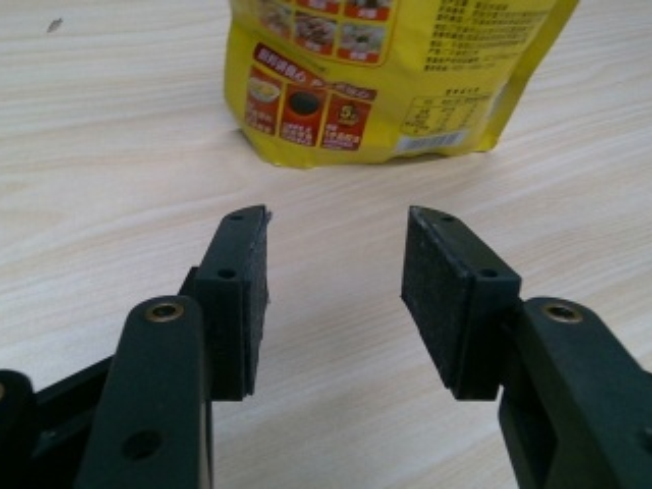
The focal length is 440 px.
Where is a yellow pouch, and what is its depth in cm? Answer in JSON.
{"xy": [369, 80], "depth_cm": 16.2}
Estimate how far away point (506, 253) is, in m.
0.19
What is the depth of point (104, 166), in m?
0.19
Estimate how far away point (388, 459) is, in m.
0.13
